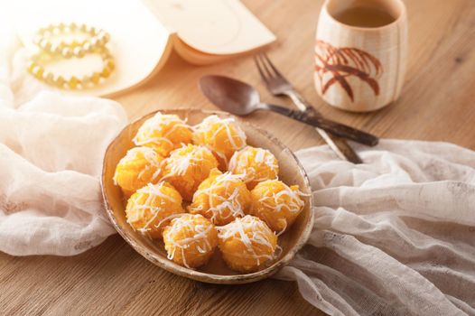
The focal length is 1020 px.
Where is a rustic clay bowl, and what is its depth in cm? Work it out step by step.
Location: (217, 261)
Edge pixels: (101, 185), (312, 221)
Span in the image = sqrt((312 - 101)**2 + (221 - 185)**2) = 214 px
Physical span ~ 15.5 cm
Depth = focal length * physical span / span in the image = 1020 * 15.5 / 214 = 73.9 cm
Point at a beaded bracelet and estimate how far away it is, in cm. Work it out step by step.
Location: (73, 79)
Edge pixels: (31, 73), (113, 69)
Span in the image = sqrt((113 - 31)**2 + (73 - 69)**2) = 82 px
Physical span ~ 7.2 cm
Depth = focal length * physical span / span in the image = 1020 * 7.2 / 82 = 89.6 cm
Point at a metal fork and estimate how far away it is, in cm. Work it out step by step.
Location: (302, 105)
Edge pixels: (254, 56), (357, 162)
Span in the image = sqrt((357 - 254)**2 + (162 - 56)**2) = 148 px
Physical span ~ 13.1 cm
Depth = focal length * physical span / span in the image = 1020 * 13.1 / 148 = 90.3 cm
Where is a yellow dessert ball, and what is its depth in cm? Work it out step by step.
Location: (221, 198)
Edge pixels: (188, 208), (249, 192)
Span in the image = sqrt((249 - 188)**2 + (208 - 192)**2) = 63 px
Physical span ~ 4.5 cm
Depth = focal length * physical span / span in the image = 1020 * 4.5 / 63 = 72.9 cm
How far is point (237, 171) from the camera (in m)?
0.752
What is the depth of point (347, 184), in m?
0.804
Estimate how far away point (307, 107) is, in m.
0.883
